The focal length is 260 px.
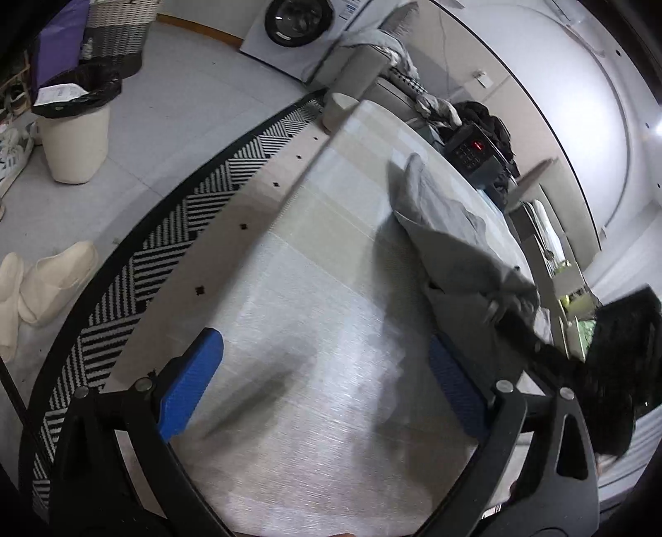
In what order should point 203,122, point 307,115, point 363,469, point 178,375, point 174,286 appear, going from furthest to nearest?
point 307,115 → point 203,122 → point 174,286 → point 363,469 → point 178,375

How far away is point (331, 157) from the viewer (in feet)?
0.761

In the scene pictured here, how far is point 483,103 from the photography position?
76.40 inches

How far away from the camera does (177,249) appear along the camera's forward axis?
26.60 inches

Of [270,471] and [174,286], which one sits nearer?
[270,471]

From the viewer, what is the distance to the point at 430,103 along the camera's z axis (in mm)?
1426

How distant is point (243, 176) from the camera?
3.154 feet

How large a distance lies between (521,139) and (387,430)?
343.6 centimetres

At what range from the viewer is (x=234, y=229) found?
817 millimetres

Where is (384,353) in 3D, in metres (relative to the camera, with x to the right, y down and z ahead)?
(0.038, 0.060, 0.155)

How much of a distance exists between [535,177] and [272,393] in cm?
361.8

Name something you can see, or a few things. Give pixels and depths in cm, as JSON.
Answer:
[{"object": "beige-and-white checked cloth", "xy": [314, 298], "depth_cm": 14.9}]

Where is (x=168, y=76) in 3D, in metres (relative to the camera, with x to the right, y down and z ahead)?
(-1.004, -1.179, 1.059)

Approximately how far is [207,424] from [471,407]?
0.350 ft

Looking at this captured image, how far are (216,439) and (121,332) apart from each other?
0.612 meters

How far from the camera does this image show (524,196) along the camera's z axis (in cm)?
241.4

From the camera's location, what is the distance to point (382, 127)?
1.206 ft
